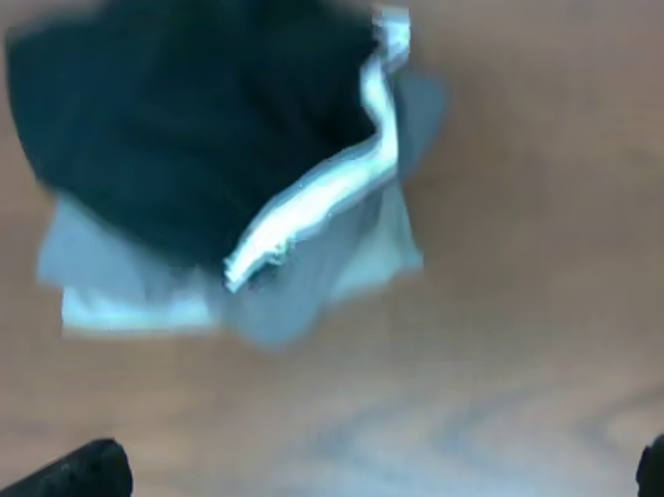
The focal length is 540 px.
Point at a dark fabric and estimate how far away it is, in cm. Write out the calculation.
Pixel: (184, 90)
Edge pixels: (38, 176), (359, 69)
Size in the image = √((359 - 38)² + (176 - 69)²) = 338 px
Physical size ≈ 20.0 cm
Depth = focal length · physical size / size in the image = 540 · 20.0 / 338 = 32.0 cm
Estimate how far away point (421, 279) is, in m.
0.453
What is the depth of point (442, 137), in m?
0.474
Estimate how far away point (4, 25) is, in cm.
52.6
